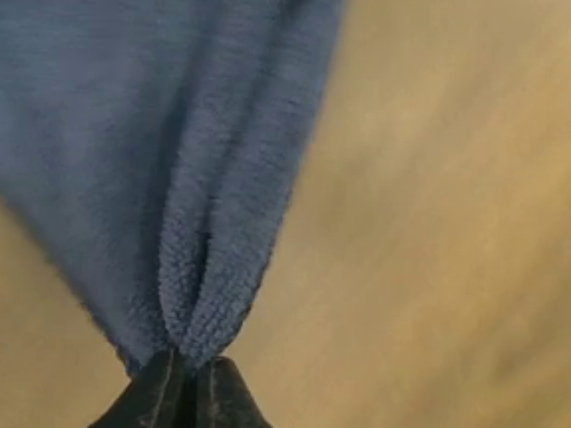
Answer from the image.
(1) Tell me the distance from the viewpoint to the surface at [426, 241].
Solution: Roughly 201 mm.
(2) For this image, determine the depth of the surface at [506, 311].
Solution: 211 mm, roughly.
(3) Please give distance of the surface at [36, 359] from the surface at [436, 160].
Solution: It's about 115 mm.
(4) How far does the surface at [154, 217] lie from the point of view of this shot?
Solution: Estimated at 175 mm.
